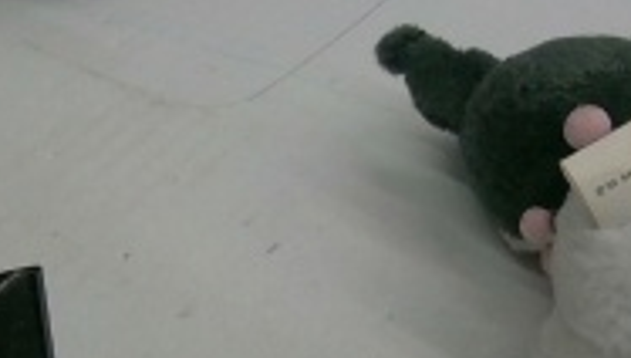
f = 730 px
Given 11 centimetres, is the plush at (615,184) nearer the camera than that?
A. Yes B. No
B
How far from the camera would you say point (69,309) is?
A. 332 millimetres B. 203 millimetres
B
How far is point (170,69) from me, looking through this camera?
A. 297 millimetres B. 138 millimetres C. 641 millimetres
A
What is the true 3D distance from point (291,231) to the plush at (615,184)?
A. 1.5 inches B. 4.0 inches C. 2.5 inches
B
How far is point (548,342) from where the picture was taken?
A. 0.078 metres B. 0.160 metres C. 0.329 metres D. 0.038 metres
B
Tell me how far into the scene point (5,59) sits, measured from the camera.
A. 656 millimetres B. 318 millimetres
B
